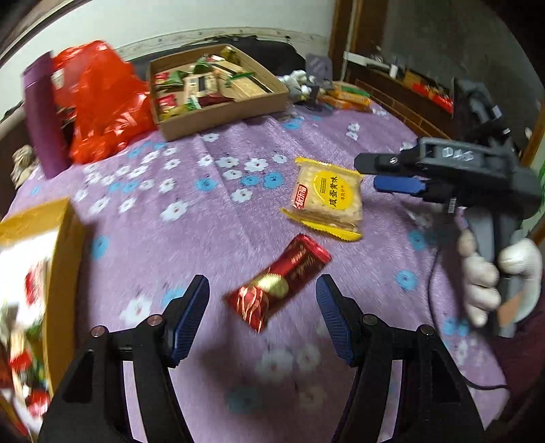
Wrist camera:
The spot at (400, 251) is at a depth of 17.5 centimeters.
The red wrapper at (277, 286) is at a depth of 14.0 centimeters.
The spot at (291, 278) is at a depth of 14.6 centimeters.
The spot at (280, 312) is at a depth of 13.9 centimeters.
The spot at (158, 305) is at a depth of 13.4 centimeters.
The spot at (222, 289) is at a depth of 14.8 centimeters.
